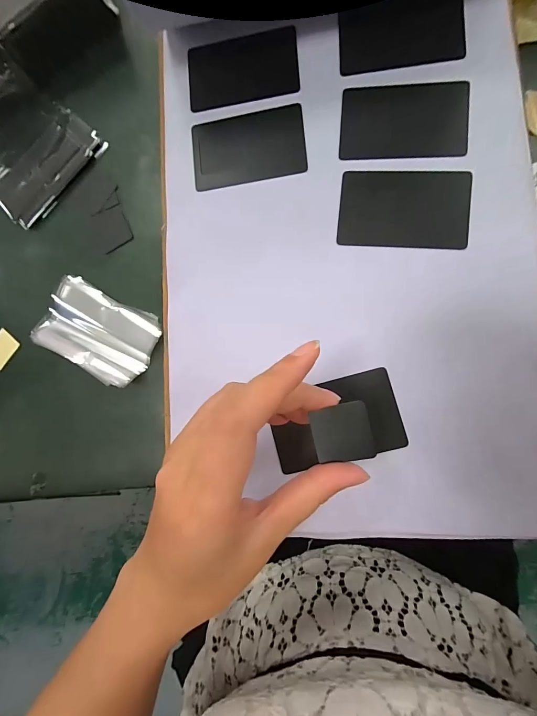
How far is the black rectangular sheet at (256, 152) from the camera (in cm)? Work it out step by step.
Endpoints: (193, 159), (304, 137)
Physical span ≈ 8.5 cm
Span in pixels = √((304 − 193)² + (159 − 137)²) = 113 px
Focal length ≈ 330 px
Depth = focal length × physical span ÷ span in pixels = 330 × 8.5 ÷ 113 = 24.8 cm
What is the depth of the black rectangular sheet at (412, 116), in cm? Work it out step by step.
Endpoints: (341, 123), (469, 118)
Physical span ≈ 9.0 cm
Span in pixels = √((469 − 341)² + (123 − 118)²) = 128 px
Depth = focal length × physical span ÷ span in pixels = 330 × 9.0 ÷ 128 = 23.2 cm
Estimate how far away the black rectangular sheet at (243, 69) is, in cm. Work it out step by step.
Endpoints: (188, 80), (297, 58)
Physical span ≈ 8.5 cm
Span in pixels = √((297 − 188)² + (80 − 58)²) = 111 px
Depth = focal length × physical span ÷ span in pixels = 330 × 8.5 ÷ 111 = 25.3 cm
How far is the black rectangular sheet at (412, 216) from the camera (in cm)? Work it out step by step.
Endpoints: (339, 206), (470, 211)
Physical span ≈ 9.0 cm
Span in pixels = √((470 − 339)² + (211 − 206)²) = 131 px
Depth = focal length × physical span ÷ span in pixels = 330 × 9.0 ÷ 131 = 22.7 cm
